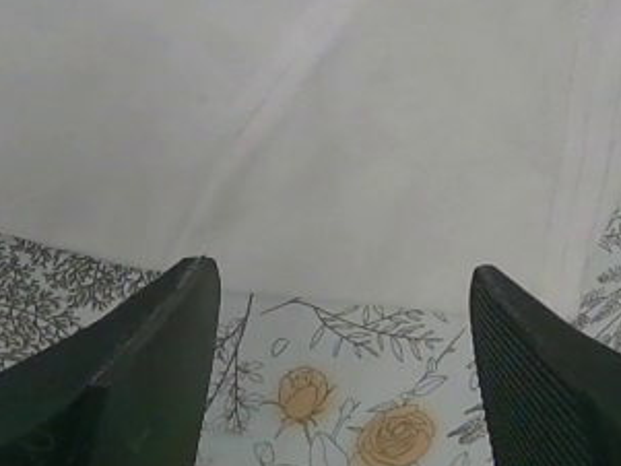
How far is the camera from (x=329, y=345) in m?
0.257

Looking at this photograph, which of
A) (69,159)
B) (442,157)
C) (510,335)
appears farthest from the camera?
(442,157)

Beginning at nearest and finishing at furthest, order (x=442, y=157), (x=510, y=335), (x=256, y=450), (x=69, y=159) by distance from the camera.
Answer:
1. (x=510, y=335)
2. (x=69, y=159)
3. (x=442, y=157)
4. (x=256, y=450)

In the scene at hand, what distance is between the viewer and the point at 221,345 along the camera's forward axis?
249 millimetres

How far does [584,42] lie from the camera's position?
232 millimetres

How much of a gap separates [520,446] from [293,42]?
13.9cm

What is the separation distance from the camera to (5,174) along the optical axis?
21.3 centimetres

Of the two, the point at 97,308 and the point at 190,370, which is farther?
the point at 97,308

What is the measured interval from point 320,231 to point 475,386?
8.3cm

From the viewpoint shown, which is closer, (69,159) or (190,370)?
(190,370)

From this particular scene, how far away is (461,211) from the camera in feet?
0.810

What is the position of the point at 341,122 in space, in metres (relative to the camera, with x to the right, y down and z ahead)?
(0.009, -0.031, 0.227)

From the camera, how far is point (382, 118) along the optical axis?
22.9 cm

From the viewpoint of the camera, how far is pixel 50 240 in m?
0.223

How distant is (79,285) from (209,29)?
8.1 centimetres

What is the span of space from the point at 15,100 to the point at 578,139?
16.2 cm

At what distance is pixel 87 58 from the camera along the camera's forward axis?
20.5 centimetres

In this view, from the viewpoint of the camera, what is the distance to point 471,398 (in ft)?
0.912

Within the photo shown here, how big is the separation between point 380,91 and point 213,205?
0.057 m

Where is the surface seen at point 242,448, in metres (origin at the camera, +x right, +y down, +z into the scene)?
(-0.022, 0.069, 0.266)

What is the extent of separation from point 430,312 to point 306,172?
0.212 feet

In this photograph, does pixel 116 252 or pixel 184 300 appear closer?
pixel 184 300

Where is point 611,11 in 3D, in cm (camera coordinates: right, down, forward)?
(8.8, -6.5, 23.0)
